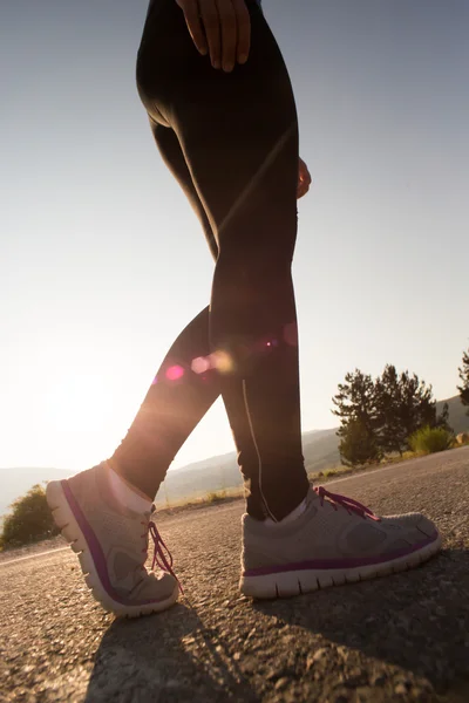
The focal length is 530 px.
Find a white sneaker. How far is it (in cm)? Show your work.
Location: (331, 547)
Opposite edges: (242, 561), (436, 531)
Apparent size = sqrt((436 - 242)**2 + (561 - 531)**2) = 196 px
Physical size ~ 25.3 cm
Depth = focal length * physical size / apparent size = 530 * 25.3 / 196 = 68.4 cm
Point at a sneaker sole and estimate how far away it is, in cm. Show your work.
Location: (328, 577)
Opposite edges: (242, 591), (439, 548)
Apparent size = sqrt((439 - 242)**2 + (591 - 548)**2) = 202 px
Physical size ~ 24.8 cm
Depth = focal length * physical size / apparent size = 530 * 24.8 / 202 = 65.1 cm
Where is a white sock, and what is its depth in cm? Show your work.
Location: (127, 492)
Opposite edges: (104, 464), (147, 511)
Apparent size = sqrt((147 - 104)**2 + (511 - 464)**2) = 64 px
Physical size ~ 8.9 cm
Depth = focal length * physical size / apparent size = 530 * 8.9 / 64 = 73.7 cm
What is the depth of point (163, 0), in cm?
82.3
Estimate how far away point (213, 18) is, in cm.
71.2
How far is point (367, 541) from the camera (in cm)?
68.6
